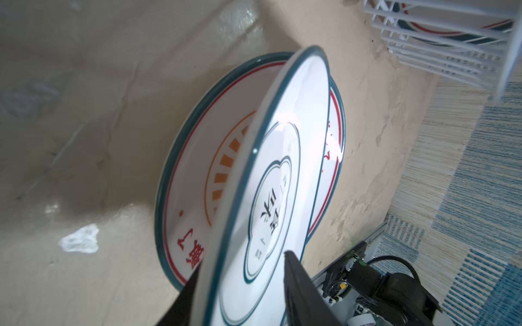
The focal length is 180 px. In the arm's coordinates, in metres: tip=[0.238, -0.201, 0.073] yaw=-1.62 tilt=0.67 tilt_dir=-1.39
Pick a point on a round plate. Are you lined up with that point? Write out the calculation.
Round plate: at (200, 201)
Where the gripper would land if lowered vertically: (243, 257)
Gap right in the picture ≈ -0.002 m
Gap up in the picture ≈ 0.010 m
Picture right, in the arm's axes = (cos(yaw), sin(yaw)) = (cos(-1.62), sin(-1.62)) = (-0.049, -0.999)
Picture up, in the arm's axes = (-sin(yaw), cos(yaw)) = (0.999, -0.049)
Move = gap right · picture right + gap up · picture up = -0.002 · (-0.049, -0.999) + 0.010 · (0.999, -0.049) = (0.010, 0.002) m
New position = tip + move = (0.238, -0.201) + (0.010, 0.002) = (0.248, -0.199) m
Length of the move = √(0.010² + 0.002²) = 0.010 m
Lined up (within 0.02 m)? 0.010 < 0.02, so yes
